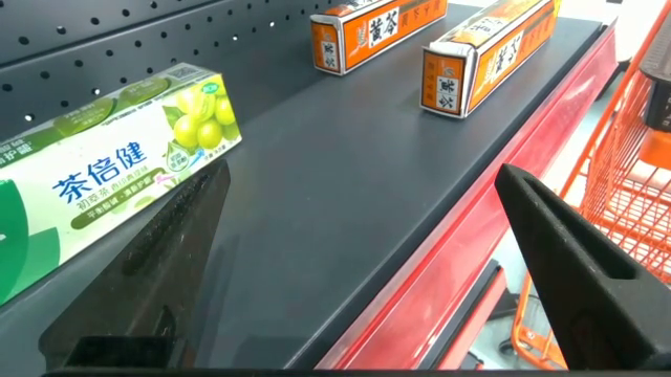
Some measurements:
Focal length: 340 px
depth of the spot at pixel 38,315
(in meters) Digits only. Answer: 0.151
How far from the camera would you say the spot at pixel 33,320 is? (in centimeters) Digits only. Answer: 15.0
